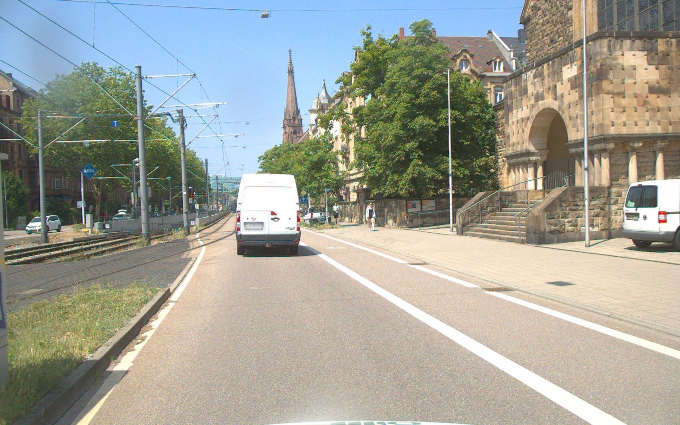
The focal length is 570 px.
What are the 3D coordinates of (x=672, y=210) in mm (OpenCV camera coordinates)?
(8571, 33, 14979)

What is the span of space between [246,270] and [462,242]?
945 centimetres

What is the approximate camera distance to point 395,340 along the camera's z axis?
662 cm

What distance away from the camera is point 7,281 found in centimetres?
460

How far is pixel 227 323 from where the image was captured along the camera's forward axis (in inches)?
296

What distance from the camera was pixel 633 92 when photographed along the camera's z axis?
19926 mm

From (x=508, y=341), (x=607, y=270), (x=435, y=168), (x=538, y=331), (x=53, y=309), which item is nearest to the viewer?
(x=508, y=341)

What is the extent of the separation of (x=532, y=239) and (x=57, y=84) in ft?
226

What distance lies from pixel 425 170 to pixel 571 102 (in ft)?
40.0

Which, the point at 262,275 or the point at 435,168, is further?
the point at 435,168

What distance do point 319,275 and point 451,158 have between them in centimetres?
2155

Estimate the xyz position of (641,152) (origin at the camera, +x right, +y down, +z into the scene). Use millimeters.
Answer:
(10600, -1933, 20490)

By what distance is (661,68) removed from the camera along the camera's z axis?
20.1 meters

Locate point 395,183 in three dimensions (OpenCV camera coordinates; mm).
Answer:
(2991, -1432, 33954)

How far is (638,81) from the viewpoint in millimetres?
19939

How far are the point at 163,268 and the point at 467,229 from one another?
15.0 metres

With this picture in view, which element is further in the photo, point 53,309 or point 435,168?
point 435,168

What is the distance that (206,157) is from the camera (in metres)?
65.4

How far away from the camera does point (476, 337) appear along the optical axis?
6.78m

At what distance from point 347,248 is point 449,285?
9.10 m

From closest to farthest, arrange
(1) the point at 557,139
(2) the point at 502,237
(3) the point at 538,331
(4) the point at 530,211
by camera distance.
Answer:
(3) the point at 538,331
(4) the point at 530,211
(2) the point at 502,237
(1) the point at 557,139

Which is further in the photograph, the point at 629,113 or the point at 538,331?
the point at 629,113

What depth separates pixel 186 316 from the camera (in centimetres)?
805
